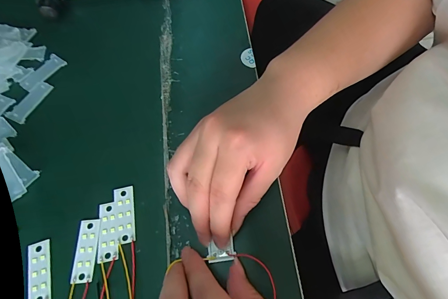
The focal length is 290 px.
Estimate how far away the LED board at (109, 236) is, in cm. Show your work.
Edge pixels: (109, 202), (107, 262)
Real span: about 4.9 cm
Apparent span = sqrt((109 - 107)^2 + (262 - 202)^2) = 60 px
Distance = focal length * real span / apparent span = 290 * 4.9 / 60 = 23.7 cm
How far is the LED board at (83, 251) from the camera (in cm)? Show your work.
Edge pixels: (91, 219), (80, 283)
Real span: about 5.2 cm
Apparent span = sqrt((91 - 80)^2 + (283 - 219)^2) = 65 px
Distance = focal length * real span / apparent span = 290 * 5.2 / 65 = 23.2 cm
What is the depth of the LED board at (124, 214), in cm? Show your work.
Edge pixels: (123, 187), (126, 243)
Real span: about 4.8 cm
Apparent span = sqrt((126 - 123)^2 + (243 - 187)^2) = 56 px
Distance = focal length * real span / apparent span = 290 * 4.8 / 56 = 24.9 cm
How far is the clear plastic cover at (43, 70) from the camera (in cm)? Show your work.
Edge pixels: (24, 89), (60, 57)
Real span: about 5.1 cm
Apparent span = sqrt((60 - 24)^2 + (89 - 57)^2) = 48 px
Distance = focal length * real span / apparent span = 290 * 5.1 / 48 = 30.8 cm
